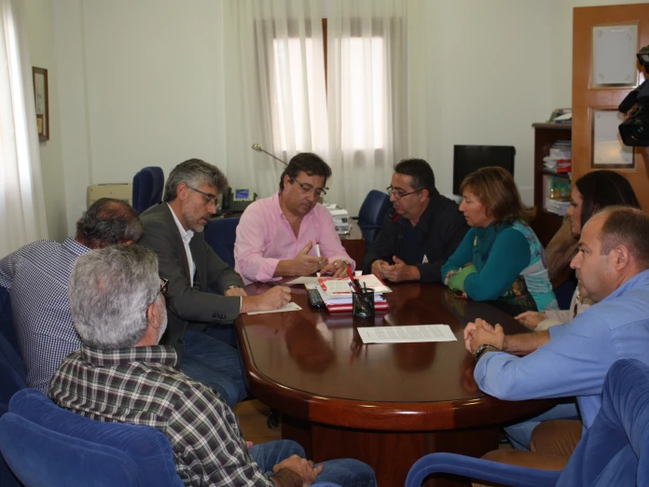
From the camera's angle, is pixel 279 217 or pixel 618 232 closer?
pixel 618 232

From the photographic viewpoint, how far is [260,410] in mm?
3614

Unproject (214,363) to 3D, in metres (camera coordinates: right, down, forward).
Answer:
(-0.46, 0.50, 2.85)

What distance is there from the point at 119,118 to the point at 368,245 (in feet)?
8.30

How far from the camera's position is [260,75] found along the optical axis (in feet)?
20.1

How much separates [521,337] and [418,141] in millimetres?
4529

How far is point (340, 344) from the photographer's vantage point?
2.14 meters

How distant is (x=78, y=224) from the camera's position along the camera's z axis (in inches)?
91.2

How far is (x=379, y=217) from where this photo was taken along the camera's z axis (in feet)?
17.9

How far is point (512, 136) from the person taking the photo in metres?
6.54

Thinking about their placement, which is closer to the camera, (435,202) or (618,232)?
(618,232)

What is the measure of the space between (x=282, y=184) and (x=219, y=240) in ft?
1.53

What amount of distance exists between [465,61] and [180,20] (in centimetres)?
262

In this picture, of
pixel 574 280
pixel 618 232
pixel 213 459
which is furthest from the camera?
pixel 574 280

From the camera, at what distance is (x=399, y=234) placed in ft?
12.1

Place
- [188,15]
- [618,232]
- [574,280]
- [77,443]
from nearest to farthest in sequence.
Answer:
1. [77,443]
2. [618,232]
3. [574,280]
4. [188,15]

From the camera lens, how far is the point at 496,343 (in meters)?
1.93

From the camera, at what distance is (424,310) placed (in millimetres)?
2543

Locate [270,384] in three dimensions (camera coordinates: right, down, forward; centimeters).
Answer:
(-14, 38, 184)

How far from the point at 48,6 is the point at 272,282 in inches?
146

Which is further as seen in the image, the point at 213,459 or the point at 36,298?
the point at 36,298

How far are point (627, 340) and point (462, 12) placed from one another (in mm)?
5336

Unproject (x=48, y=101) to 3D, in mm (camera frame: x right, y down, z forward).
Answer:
(-2138, -1100, 5317)
